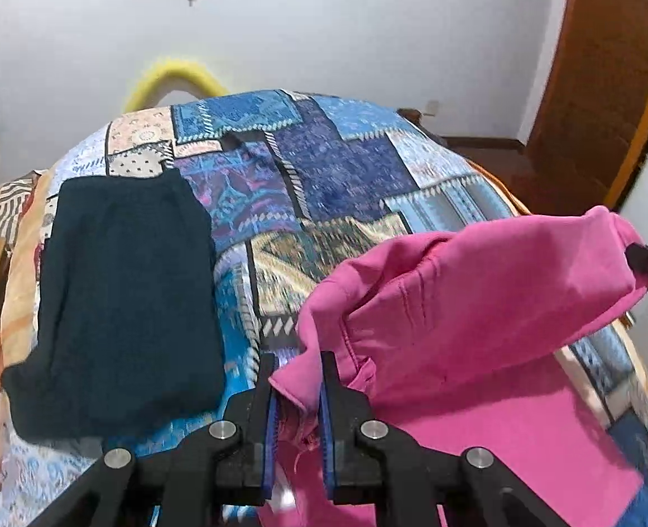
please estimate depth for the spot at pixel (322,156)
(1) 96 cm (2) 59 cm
(2)
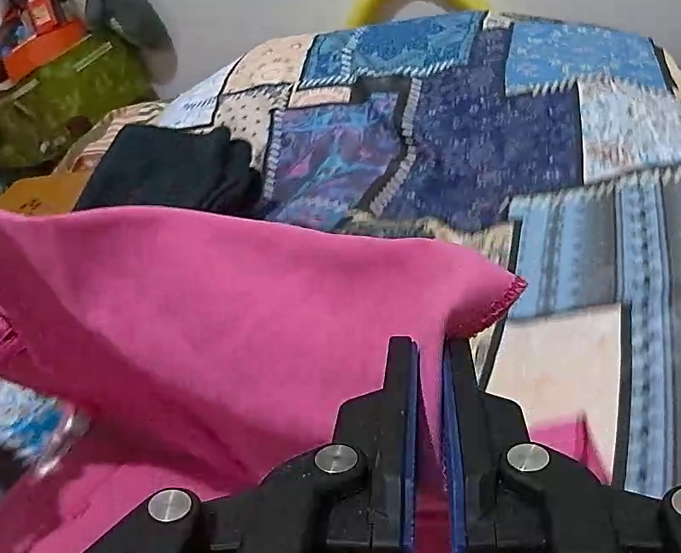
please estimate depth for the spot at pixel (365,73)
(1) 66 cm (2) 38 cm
(1)
